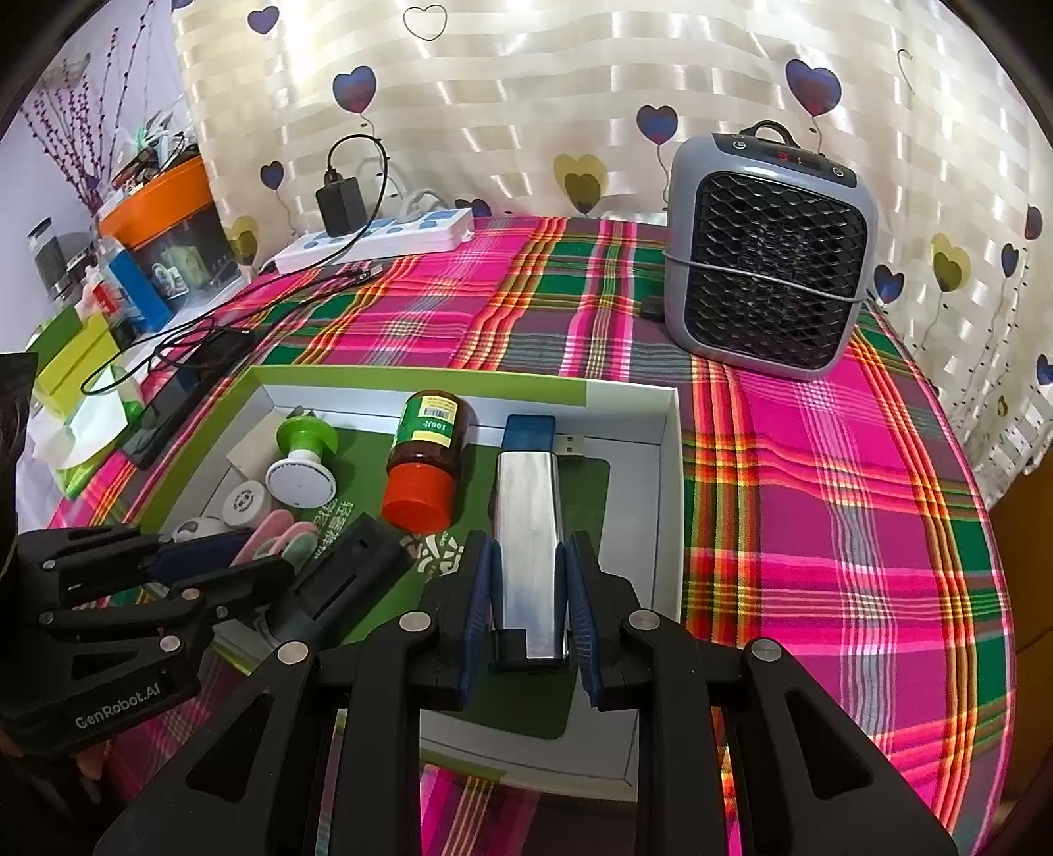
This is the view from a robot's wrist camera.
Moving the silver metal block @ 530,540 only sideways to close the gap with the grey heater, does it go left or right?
right
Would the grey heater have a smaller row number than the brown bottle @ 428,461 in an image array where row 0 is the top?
yes
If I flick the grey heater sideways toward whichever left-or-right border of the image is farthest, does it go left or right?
left
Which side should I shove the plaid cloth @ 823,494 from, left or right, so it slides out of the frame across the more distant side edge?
right
